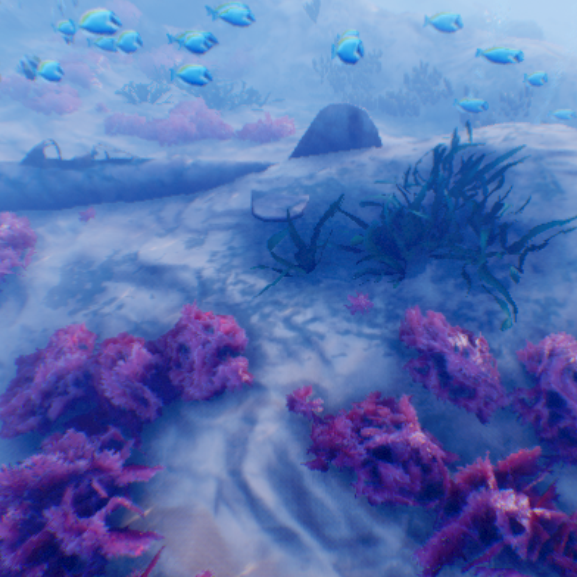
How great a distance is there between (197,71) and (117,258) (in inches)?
134

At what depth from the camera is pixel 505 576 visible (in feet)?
12.6

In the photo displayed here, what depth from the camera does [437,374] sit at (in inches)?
216

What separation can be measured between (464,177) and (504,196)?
0.64 metres

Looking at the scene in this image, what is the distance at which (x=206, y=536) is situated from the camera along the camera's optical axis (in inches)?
174

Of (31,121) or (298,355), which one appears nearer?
(298,355)

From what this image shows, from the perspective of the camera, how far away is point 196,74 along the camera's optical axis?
7803 mm

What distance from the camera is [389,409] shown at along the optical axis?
4.88 metres

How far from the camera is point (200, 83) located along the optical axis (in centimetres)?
787

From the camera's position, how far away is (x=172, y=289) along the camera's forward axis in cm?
722

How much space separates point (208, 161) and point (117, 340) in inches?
195

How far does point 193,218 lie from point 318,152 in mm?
2882

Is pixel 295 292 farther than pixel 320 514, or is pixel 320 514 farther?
pixel 295 292

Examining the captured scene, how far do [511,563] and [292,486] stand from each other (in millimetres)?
2063

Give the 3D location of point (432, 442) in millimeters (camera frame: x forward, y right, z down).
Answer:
(4376, 1365, 1437)

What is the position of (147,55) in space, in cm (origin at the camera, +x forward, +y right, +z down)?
(1780, -516, -874)

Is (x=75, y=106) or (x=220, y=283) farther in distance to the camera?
(x=75, y=106)

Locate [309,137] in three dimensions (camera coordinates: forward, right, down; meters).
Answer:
(9.37, 0.46, -3.06)

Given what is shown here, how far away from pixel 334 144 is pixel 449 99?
766 cm

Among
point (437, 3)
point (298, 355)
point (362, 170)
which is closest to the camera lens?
point (298, 355)

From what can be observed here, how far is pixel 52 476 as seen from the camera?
16.1ft

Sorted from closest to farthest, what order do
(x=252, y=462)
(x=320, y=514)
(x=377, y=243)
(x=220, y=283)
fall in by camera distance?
(x=320, y=514), (x=252, y=462), (x=377, y=243), (x=220, y=283)

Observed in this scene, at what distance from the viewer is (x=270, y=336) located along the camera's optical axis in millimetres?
6031
